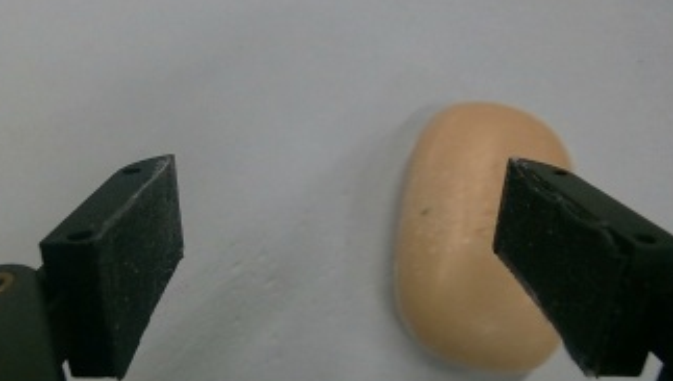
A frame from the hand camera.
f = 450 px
Input: Tell me how far into the scene point (x=240, y=15) sits, measured from the camera. Use metres. Roughly is fine.
Output: 0.19 meters
Input: In this photo, does point (x=101, y=286) lie less than 0.1 meters from the point the shot was taken from?
Output: Yes
Input: Give an estimate of the distance between point (x=596, y=69) and point (x=549, y=98). Use metres. Roughly is fine.
Output: 0.03 meters
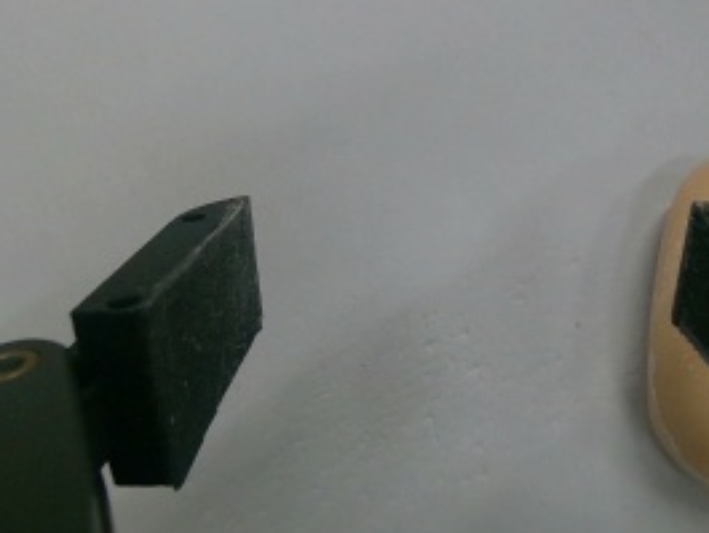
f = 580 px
Input: Tell me how far into the scene point (x=151, y=443) sits, measured from the camera. Use metres. Roughly is fine.
Output: 0.08 meters
Input: In this photo, does point (x=643, y=499) lie less than 0.053 meters from the point the shot was taken from?
Output: No
Input: Give an estimate of the distance between point (x=215, y=30) and point (x=464, y=478). Use metres. Roughly is fine.
Output: 0.15 meters
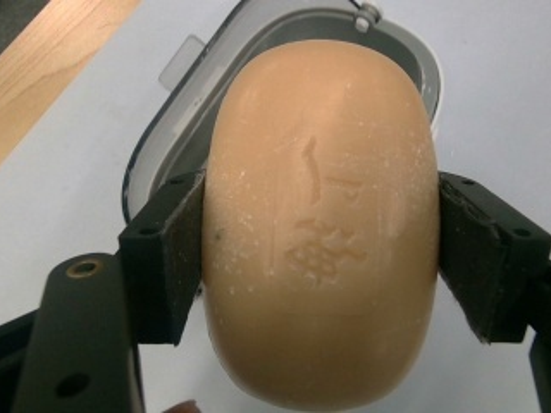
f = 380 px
Input: Tell me how far into the scene point (x=171, y=276) sits, measured from the camera. Use metres. Roughly is fine.
Output: 0.07 meters
Input: In this photo, does point (x=458, y=49) lie less than 0.1 meters from the point the shot was taken from?
Output: No
Input: Give an estimate of the distance between point (x=171, y=276) and point (x=298, y=234). Use metres. Roughly is fine.
Output: 0.03 meters
